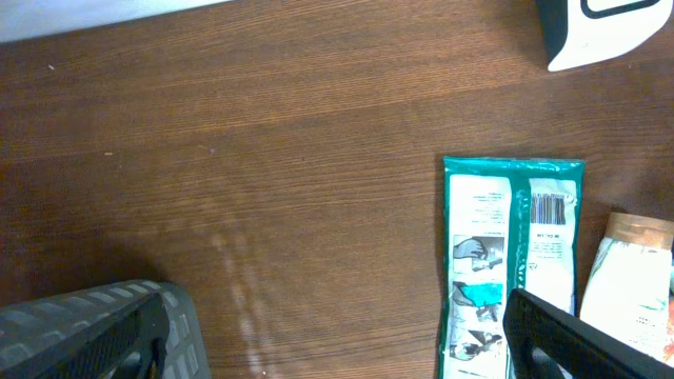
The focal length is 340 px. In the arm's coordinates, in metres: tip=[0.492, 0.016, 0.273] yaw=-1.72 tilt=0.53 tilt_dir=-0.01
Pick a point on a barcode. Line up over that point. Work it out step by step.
Barcode: at (546, 201)
Spot straight below the gripper: (356, 237)
Offset right in the picture ≈ 0.192 m
Offset up in the picture ≈ 0.041 m
Picture right, in the arm's axes = (cos(yaw), sin(yaw)) = (cos(-1.72), sin(-1.72)) = (-0.149, -0.989)
Picture up, in the arm's axes = (-sin(yaw), cos(yaw)) = (0.989, -0.149)
Move = offset right * picture right + offset up * picture up = 0.192 * (-0.149, -0.989) + 0.041 * (0.989, -0.149) = (0.012, -0.196) m
Goal = tip + move = (0.492, 0.016) + (0.012, -0.196) = (0.504, -0.180) m
Length of the move = sqrt(0.012^2 + (-0.196)^2) = 0.196 m
Lined up before the move (within 0.02 m)? 0.196 >= 0.02, so no
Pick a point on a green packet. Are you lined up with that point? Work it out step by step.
Green packet: at (513, 198)
Spot straight below the gripper: (356, 237)
Offset right in the picture ≈ 0.159 m
Offset up in the picture ≈ 0.044 m
Picture right, in the arm's axes = (cos(yaw), sin(yaw)) = (cos(-1.72), sin(-1.72)) = (-0.149, -0.989)
Picture up, in the arm's axes = (-sin(yaw), cos(yaw)) = (0.989, -0.149)
Move = offset right * picture right + offset up * picture up = 0.159 * (-0.149, -0.989) + 0.044 * (0.989, -0.149) = (0.020, -0.164) m
Goal = tip + move = (0.492, 0.016) + (0.020, -0.164) = (0.512, -0.148) m
Length of the move = sqrt(0.020^2 + (-0.164)^2) = 0.165 m
Lined up (within 0.02 m)? 0.165 >= 0.02, so no
